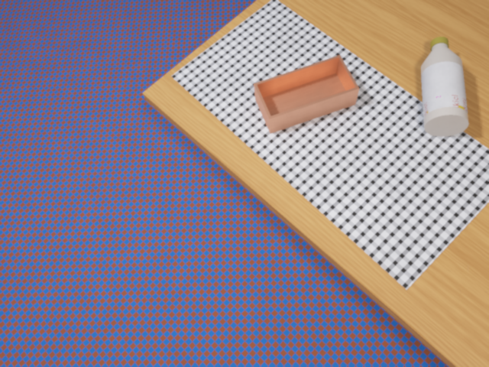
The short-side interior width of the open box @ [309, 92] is 0.070 meters.
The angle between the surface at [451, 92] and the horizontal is 1 deg.
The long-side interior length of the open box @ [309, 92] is 0.154 meters.
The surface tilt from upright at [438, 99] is 57 deg.
